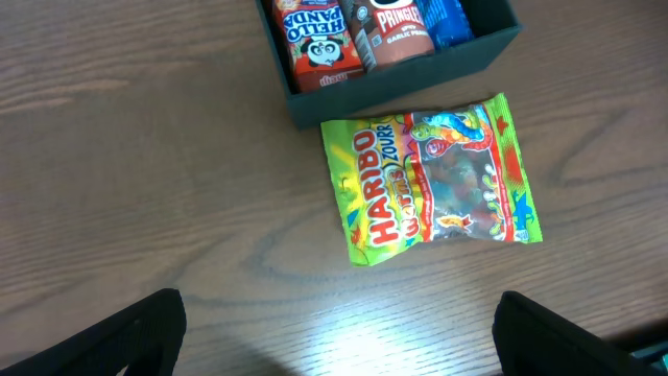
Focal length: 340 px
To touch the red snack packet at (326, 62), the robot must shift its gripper 1.0 cm to the left, 4.1 cm up and 24.5 cm forward.
